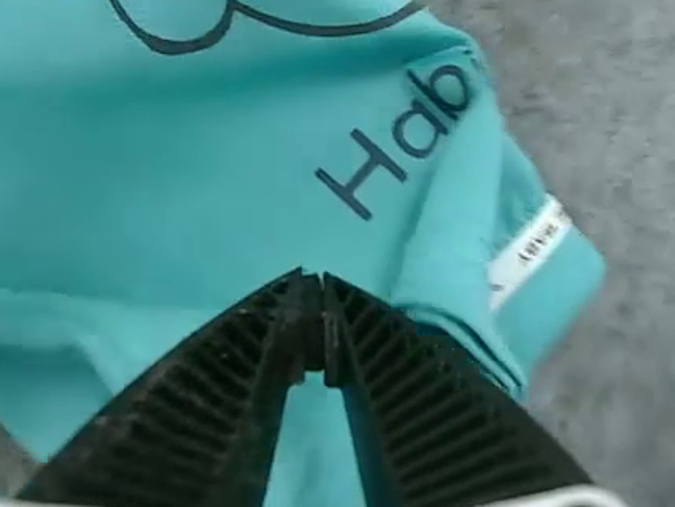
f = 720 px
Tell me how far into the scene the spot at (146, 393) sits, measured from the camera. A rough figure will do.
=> 0.10 m
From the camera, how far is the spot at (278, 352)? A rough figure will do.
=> 0.12 m
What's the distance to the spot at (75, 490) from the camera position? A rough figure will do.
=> 0.09 m
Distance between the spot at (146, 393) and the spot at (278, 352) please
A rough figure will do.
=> 0.02 m
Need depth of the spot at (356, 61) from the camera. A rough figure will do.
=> 0.18 m
